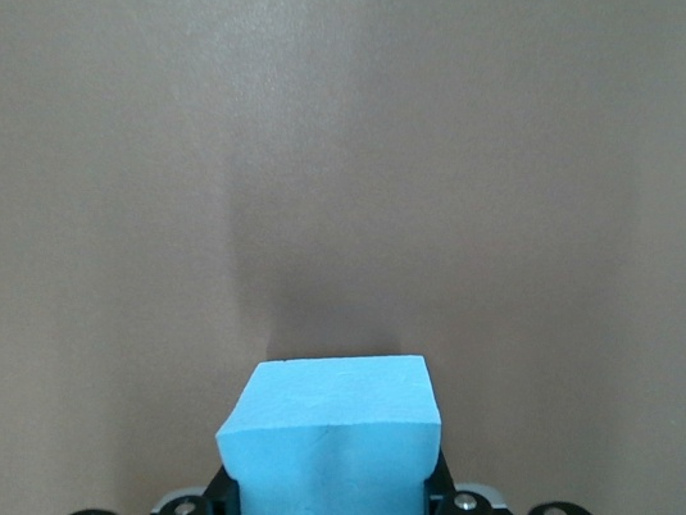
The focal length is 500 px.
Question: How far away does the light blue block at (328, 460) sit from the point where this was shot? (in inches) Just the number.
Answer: 4.7

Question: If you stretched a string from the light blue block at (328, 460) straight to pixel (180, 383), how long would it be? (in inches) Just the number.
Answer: 3.7

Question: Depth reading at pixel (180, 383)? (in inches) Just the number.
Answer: 7.5

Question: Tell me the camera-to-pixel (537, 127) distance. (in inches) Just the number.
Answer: 6.8

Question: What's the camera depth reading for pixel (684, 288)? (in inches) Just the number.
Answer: 7.1

